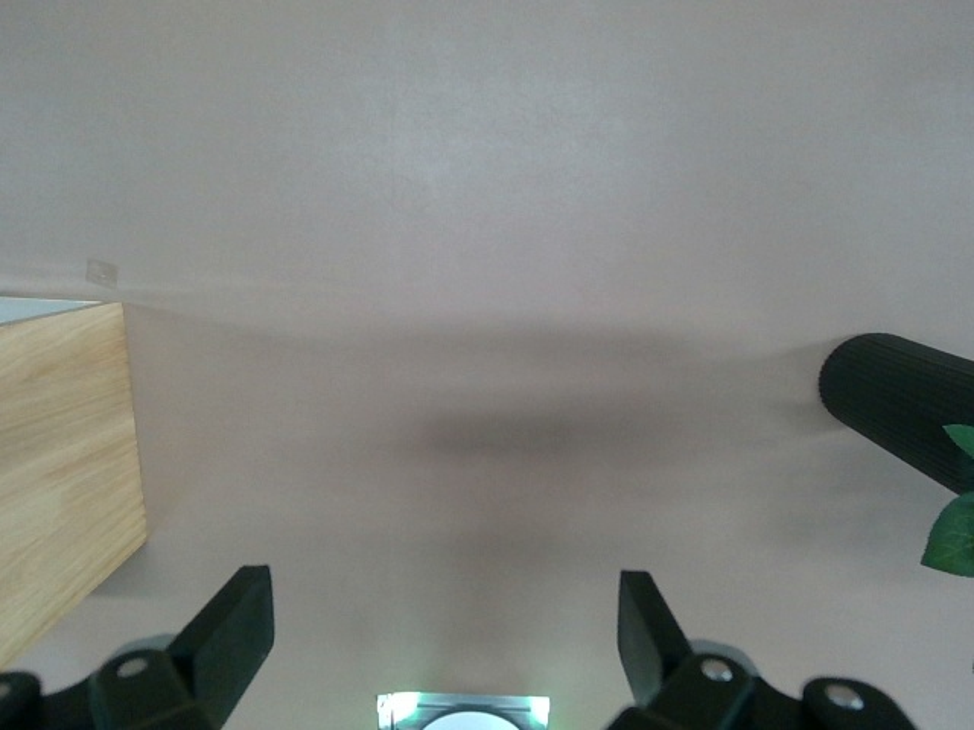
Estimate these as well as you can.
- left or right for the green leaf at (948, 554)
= right
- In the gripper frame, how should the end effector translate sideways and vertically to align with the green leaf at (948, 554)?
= right by 28.5 cm, then down by 7.2 cm
